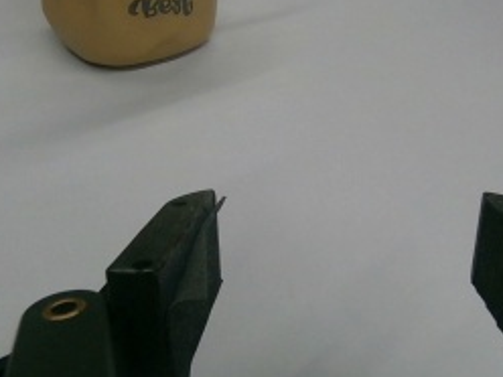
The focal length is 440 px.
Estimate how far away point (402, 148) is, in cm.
22.2
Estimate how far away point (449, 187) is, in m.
0.210
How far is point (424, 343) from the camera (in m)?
0.153
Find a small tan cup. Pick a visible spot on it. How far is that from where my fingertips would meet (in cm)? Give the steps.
Where the fingertips would meet: at (342, 232), depth ≈ 11.4 cm
Small tan cup: at (128, 9), depth ≈ 19.9 cm
Ahead = object depth - fingertip depth = 19.9 - 11.4 = 8.5 cm
Right of the fingertips ≈ -8.9 cm
Down from the fingertips ≈ -9.6 cm
Straight-line distance = sqrt(ahead^2 + right^2 + down^2) = sqrt(8.5^2 + (-8.9)^2 + (-9.6)^2) = 15.6 cm
